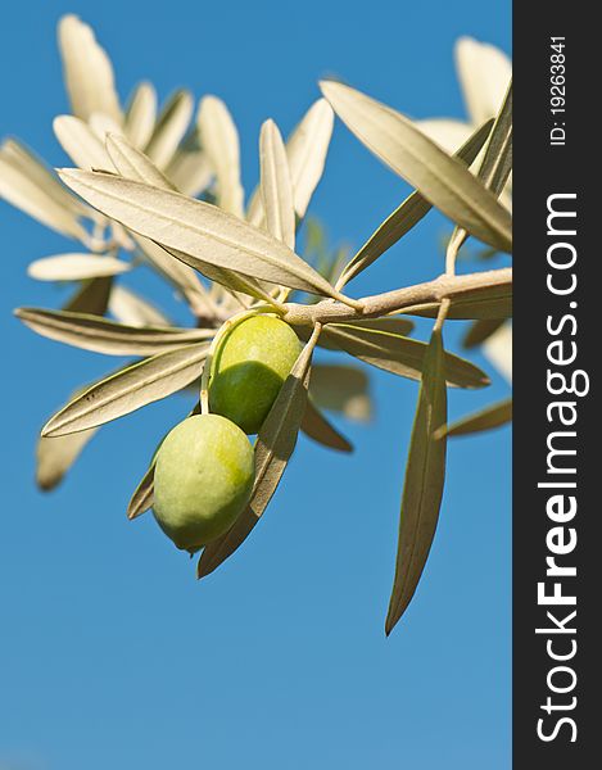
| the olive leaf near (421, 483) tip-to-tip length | 2in |
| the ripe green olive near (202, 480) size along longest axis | 1in |
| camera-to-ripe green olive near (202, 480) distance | 11in |
